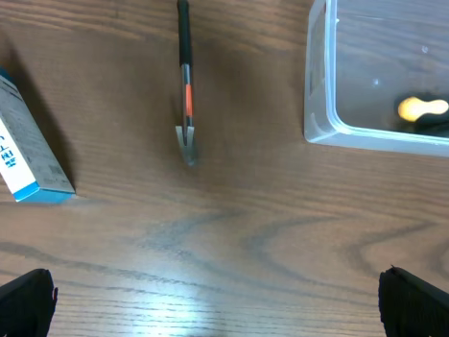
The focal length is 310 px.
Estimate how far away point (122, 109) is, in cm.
33.4
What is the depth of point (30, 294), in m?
0.08
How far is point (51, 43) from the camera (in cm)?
33.6
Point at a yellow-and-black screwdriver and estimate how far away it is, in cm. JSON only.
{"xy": [432, 111], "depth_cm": 34.7}
